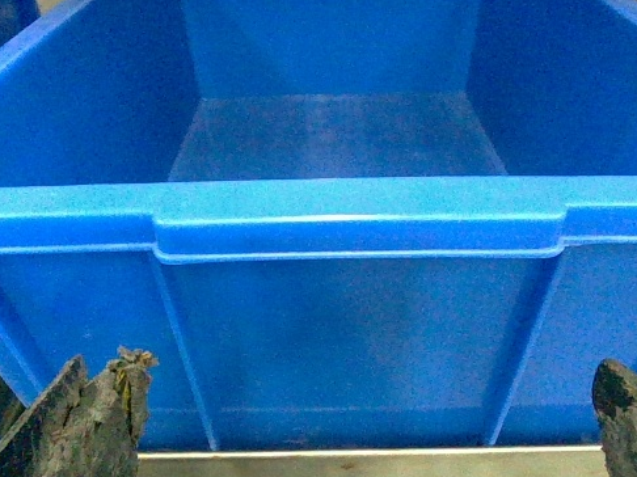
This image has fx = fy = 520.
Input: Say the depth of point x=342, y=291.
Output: 178 mm
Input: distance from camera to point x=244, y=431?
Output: 243 mm
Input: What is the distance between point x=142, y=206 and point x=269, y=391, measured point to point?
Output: 106 mm
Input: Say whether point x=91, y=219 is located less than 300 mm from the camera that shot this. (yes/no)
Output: yes
